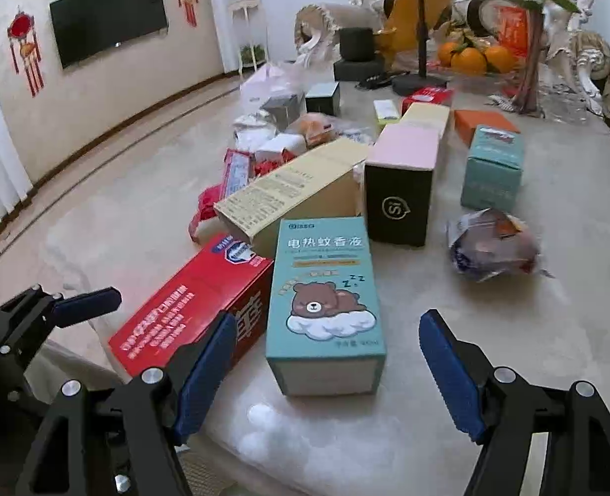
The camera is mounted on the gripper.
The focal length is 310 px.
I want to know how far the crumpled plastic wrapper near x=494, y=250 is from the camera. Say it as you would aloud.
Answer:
one hundred thirty-seven millimetres
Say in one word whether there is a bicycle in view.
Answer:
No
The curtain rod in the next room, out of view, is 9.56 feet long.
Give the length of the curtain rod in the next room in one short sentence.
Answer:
The curtain rod in the next room is 9.56 feet long.
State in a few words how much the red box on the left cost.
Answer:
Can't tell its price from a photo.
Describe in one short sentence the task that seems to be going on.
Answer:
A gripper seems to be reaching to pick up a box from a cluttered table.
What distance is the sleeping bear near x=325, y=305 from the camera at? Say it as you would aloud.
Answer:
one hundred twenty-three millimetres
